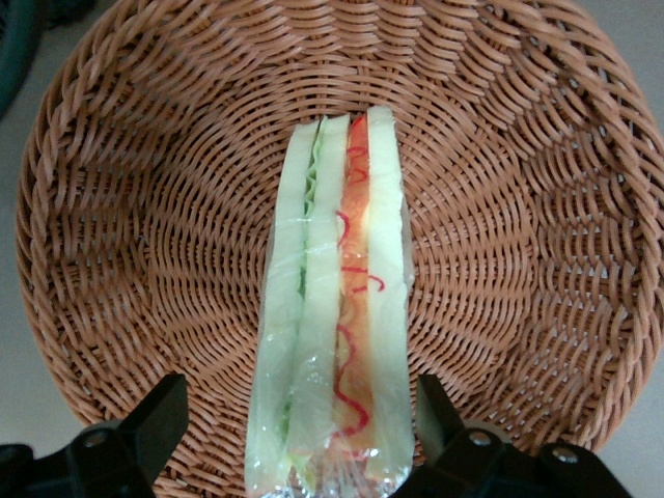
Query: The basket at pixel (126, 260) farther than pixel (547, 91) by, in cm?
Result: 5.8
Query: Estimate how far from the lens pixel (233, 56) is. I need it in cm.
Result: 18.8
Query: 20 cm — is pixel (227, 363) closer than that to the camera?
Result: No.
